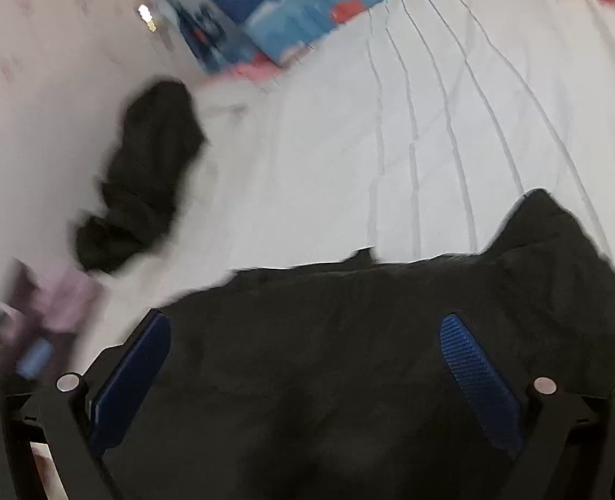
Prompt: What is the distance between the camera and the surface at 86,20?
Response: 0.914 meters

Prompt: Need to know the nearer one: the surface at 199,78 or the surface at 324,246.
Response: The surface at 324,246

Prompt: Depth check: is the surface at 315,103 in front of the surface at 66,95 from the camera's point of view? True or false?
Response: True

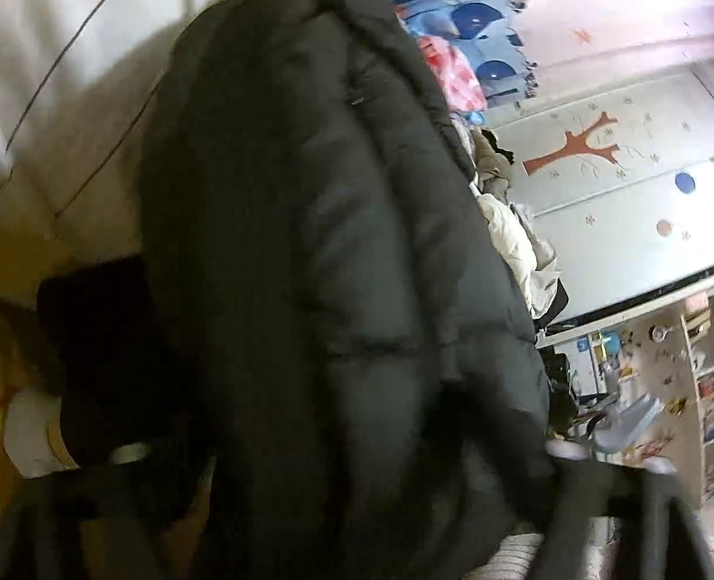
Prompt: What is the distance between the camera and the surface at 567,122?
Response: 1.612 meters

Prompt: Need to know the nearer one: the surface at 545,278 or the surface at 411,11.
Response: The surface at 411,11

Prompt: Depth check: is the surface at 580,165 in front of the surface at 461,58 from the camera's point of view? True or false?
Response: False

